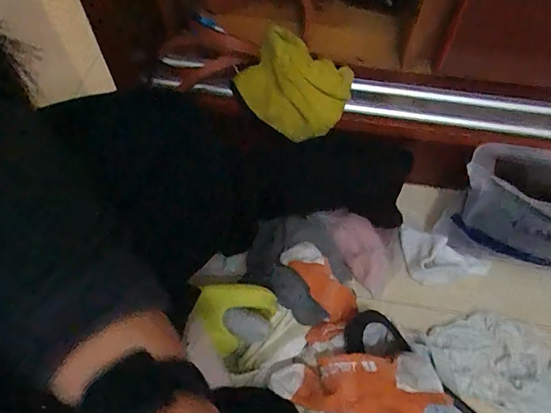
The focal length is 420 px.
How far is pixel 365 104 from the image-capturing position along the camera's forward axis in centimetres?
53.8

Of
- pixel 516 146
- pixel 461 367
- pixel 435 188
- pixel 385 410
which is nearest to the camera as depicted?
pixel 385 410

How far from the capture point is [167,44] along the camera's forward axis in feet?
1.878

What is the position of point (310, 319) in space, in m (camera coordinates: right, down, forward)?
(0.039, 0.126, 0.474)

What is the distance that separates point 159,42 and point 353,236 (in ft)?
1.182

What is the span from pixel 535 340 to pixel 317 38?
515 mm

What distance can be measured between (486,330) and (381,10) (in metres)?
0.489

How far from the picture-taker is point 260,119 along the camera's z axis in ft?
1.801

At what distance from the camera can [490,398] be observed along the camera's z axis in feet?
1.460

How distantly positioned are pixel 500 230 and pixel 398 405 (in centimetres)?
22.4

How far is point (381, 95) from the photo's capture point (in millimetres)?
553

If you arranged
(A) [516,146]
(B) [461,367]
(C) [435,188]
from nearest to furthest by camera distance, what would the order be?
(B) [461,367]
(A) [516,146]
(C) [435,188]

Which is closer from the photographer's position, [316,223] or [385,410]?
[385,410]

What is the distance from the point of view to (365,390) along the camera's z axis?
413mm

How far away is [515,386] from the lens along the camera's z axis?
0.452 m

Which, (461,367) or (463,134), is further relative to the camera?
(463,134)

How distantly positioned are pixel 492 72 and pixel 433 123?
109 mm

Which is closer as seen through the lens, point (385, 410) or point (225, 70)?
point (385, 410)

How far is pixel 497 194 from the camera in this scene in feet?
1.534

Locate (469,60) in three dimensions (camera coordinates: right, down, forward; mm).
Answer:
(246, -184, 536)

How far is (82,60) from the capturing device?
0.502 metres

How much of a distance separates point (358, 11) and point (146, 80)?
35.1 centimetres

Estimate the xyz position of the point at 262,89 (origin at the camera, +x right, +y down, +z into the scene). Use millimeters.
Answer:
(-17, -147, 532)
